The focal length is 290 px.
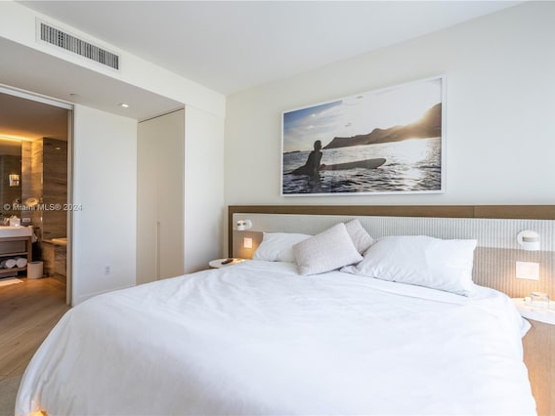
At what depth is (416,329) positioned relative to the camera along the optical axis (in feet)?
3.99

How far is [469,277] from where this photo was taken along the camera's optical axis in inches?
74.6

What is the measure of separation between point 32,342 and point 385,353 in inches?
118

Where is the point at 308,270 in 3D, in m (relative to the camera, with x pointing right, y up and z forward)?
(0.24, -0.48, 2.24)

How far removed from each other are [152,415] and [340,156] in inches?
98.9

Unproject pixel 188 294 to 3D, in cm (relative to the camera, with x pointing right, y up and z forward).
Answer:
(-54, -52, 171)

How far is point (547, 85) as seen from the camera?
2.01m

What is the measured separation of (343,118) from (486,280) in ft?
5.96

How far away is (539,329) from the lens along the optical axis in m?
1.63

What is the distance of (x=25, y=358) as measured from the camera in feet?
7.18

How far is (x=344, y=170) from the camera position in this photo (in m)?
2.86

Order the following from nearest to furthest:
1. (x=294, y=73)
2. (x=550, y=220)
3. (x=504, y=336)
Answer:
(x=504, y=336), (x=550, y=220), (x=294, y=73)

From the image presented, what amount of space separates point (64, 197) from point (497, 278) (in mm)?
6092

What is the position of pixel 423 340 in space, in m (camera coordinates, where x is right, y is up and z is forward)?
(0.56, -0.51, 1.12)

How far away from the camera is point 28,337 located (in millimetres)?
2552

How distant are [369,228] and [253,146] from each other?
69.8 inches

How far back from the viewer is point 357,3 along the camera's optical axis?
2.12 meters

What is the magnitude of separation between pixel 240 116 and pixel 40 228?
13.7ft

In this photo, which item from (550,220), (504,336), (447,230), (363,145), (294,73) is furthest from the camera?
(294,73)

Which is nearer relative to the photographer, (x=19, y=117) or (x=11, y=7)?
(x=11, y=7)

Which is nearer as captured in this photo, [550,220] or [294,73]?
[550,220]

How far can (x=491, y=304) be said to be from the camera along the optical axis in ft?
5.24
